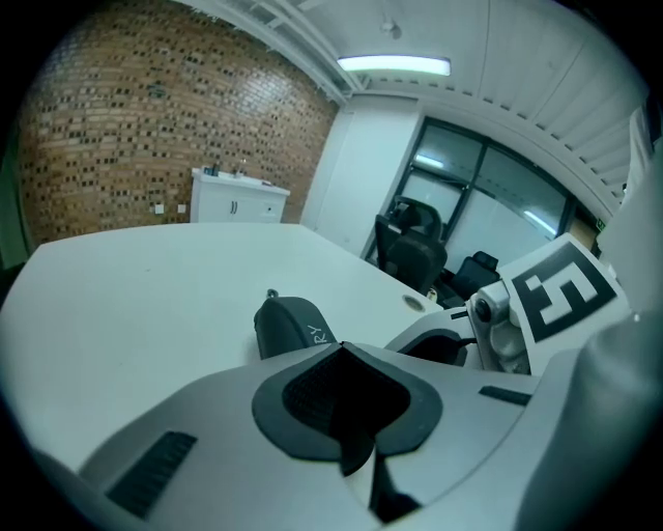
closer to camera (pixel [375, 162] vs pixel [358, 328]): Pixel [358, 328].
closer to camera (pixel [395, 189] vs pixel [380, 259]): Pixel [380, 259].
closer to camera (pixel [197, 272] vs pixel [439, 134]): Pixel [197, 272].
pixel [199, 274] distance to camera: 19.5 cm.
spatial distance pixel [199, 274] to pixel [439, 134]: 285.0 cm.
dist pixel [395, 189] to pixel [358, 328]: 224.4 cm.
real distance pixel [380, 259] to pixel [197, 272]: 95.7 cm.
